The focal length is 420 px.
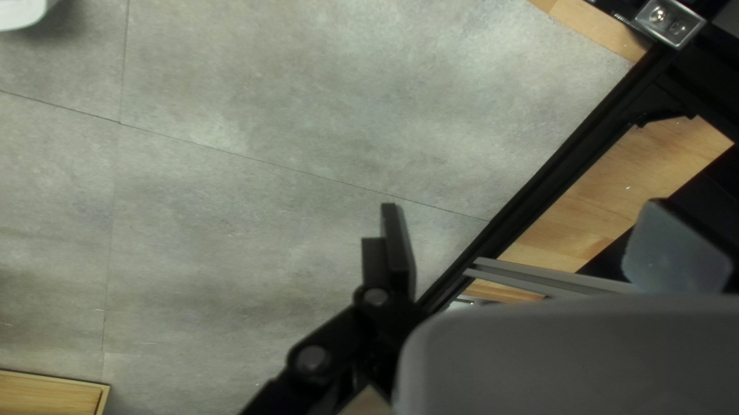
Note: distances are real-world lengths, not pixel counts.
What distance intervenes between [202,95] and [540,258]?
360mm

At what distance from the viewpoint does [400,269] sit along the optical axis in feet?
0.373

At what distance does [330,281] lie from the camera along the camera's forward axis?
0.417 metres

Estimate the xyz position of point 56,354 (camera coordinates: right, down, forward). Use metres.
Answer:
(-0.337, 0.156, 0.450)

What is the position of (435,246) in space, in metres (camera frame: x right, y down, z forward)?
(0.065, 0.035, 0.398)

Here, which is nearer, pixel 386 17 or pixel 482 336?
pixel 482 336

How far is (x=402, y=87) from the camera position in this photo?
0.900 feet

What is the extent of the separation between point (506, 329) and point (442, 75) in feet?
0.737

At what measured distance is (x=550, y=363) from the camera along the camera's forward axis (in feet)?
0.232

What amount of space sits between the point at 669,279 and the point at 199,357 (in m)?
0.490

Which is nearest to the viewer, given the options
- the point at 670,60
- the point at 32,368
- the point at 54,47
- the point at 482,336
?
the point at 482,336

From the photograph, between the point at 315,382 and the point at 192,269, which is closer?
the point at 315,382

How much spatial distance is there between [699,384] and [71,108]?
0.317 metres

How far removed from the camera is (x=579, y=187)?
0.368m

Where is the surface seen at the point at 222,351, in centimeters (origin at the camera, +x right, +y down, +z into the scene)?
(-17.0, 16.5, 48.7)

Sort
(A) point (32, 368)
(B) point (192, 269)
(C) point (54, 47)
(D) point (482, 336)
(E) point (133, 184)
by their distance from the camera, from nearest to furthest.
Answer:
(D) point (482, 336) → (C) point (54, 47) → (E) point (133, 184) → (B) point (192, 269) → (A) point (32, 368)

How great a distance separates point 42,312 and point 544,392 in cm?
47.8

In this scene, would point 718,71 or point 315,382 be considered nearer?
point 315,382

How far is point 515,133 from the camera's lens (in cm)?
31.3

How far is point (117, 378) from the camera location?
0.504 meters

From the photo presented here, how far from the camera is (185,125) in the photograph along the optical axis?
0.902 ft

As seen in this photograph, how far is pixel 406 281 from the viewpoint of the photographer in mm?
114

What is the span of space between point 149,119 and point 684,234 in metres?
0.284
